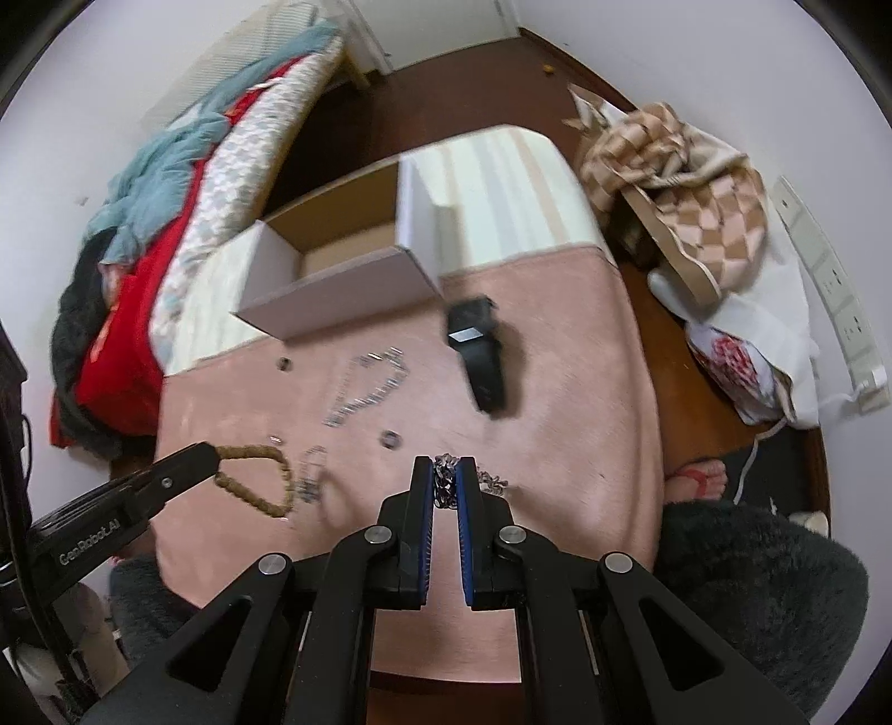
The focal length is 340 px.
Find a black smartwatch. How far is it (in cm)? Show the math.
Position in the image: (472, 323)
Edge pixels: (467, 299), (484, 411)
Span in the image = sqrt((484 - 467)**2 + (411 - 299)**2) = 113 px
Real span ~ 7.2 cm
Depth = focal length * real span / span in the image = 340 * 7.2 / 113 = 21.7 cm
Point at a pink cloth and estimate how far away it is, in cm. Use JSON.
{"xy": [574, 449], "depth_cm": 20.7}
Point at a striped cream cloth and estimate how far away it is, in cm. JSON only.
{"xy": [512, 192], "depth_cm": 28.5}
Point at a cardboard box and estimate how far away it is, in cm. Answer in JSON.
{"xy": [305, 255], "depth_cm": 35.6}
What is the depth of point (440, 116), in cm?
111.3
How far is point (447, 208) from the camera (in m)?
0.307
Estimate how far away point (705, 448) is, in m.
0.511
